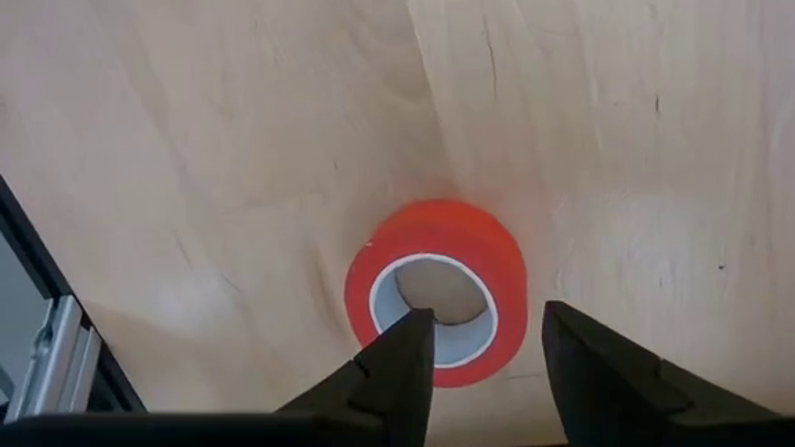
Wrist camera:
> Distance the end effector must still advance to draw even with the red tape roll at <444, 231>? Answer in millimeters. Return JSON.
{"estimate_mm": 29}
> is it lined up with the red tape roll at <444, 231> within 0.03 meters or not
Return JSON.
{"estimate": true}
